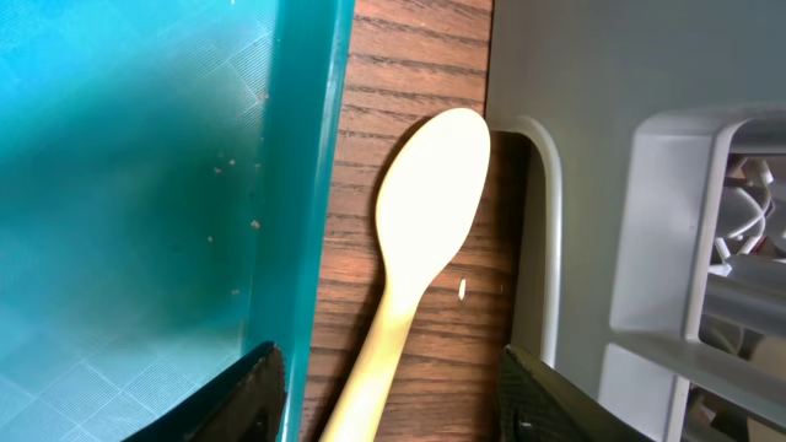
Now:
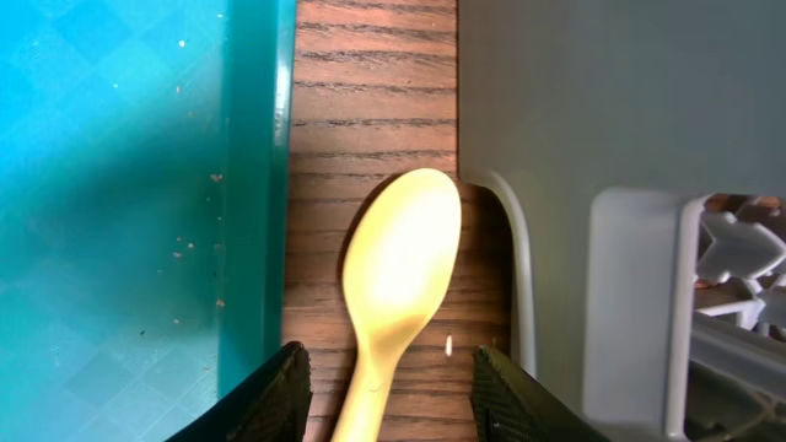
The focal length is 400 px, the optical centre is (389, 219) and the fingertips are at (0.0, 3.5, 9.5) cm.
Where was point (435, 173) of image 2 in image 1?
[469, 113]
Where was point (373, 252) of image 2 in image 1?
[404, 189]
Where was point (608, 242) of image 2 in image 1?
[644, 169]
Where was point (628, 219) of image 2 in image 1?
[665, 147]
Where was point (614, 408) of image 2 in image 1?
[639, 322]
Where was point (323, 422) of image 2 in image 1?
[342, 356]
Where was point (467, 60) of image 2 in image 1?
[502, 14]
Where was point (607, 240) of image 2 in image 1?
[643, 167]
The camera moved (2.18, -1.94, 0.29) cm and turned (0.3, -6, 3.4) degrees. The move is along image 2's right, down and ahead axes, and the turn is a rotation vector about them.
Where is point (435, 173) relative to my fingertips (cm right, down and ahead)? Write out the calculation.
In image 1: (469, 113)
Lens distortion: small
Without the rotation = (469, 113) rotated by (-0.3, 6, -3.4) degrees = (507, 107)
Parallax in x = 507 − 435 = 72 px
Pixels from centre = 507 − 389 = 118 px
Depth = (focal length × move right − pixels from centre × move ahead) / parallax = (400 × 2.18 − 118 × 0.29) / 72 = (872 − 34.22) / 72 = 837.78 / 72 = 11.6 cm
Right of the camera = (x − centre x) × depth / focal length = (435 − 389) × 11.6 / 400 = 1.3 cm
Down from the camera = (y − centre y) × depth / focal length = (173 − 219) × 11.6 / 400 = -1.3 cm
From the fingertips = (right, down, depth) − fingertips = (1.3, -1.3, 11.6) − (0.0, 3.5, 9.5) = (1.3, -4.8, 2.1) cm
Would closing now pinch that exact spot? no
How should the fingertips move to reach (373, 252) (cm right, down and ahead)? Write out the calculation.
In image 1: (404, 189)
Lens distortion: small
Without the rotation = (404, 189) rotated by (-0.3, 6, -3.4) degrees = (444, 189)
Parallax in x = 444 − 373 = 71 px
Pixels from centre = 444 − 389 = 55 px
Depth = (focal length × move right − pixels from centre × move ahead) / parallax = (400 × 2.18 − 55 × 0.29) / 71 = (872 − 15.95) / 71 = 856.05 / 71 = 12.1 cm
Right of the camera = (x − centre x) × depth / focal length = (373 − 389) × 12.1 / 400 = -0.5 cm
Down from the camera = (y − centre y) × depth / focal length = (252 − 219) × 12.1 / 400 = 1.0 cm
From the fingertips = (right, down, depth) − fingertips = (-0.5, 1.0, 12.1) − (0.0, 3.5, 9.5) = (-0.5, -2.5, 2.6) cm
Would closing now pinch that exact spot? no
